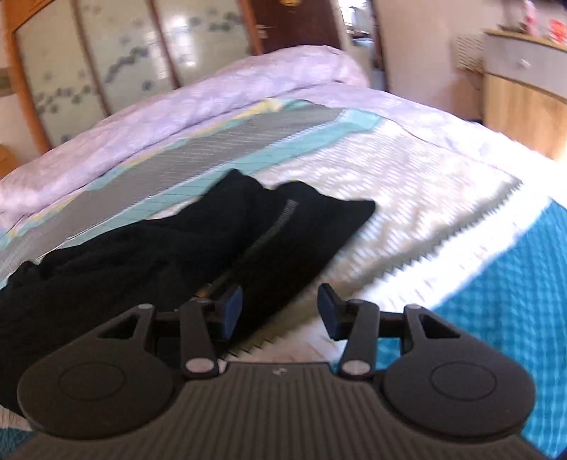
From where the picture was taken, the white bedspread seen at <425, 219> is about 0.27 m away.
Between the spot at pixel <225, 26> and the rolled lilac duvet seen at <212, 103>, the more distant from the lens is the spot at pixel <225, 26>.
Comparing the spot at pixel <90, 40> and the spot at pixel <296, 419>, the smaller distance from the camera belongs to the spot at pixel <296, 419>.
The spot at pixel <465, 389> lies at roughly 0.04 m from the camera.
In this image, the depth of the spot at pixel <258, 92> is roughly 0.91 m.
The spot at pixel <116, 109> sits 1.81 m from the camera.
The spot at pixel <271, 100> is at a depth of 0.90 m.
